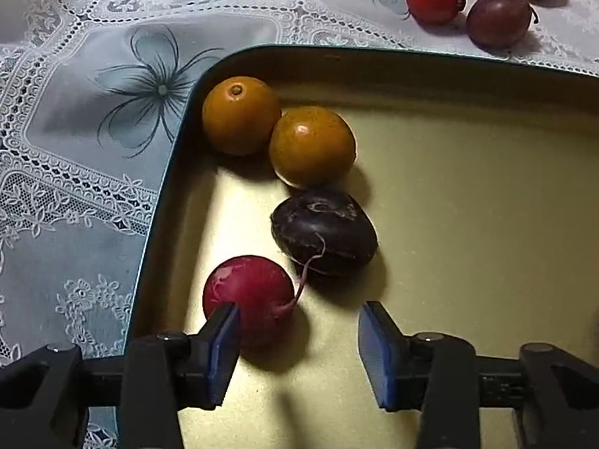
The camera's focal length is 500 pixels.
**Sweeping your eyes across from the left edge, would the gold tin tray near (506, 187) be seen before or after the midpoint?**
after

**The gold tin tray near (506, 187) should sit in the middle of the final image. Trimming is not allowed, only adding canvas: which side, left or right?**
right

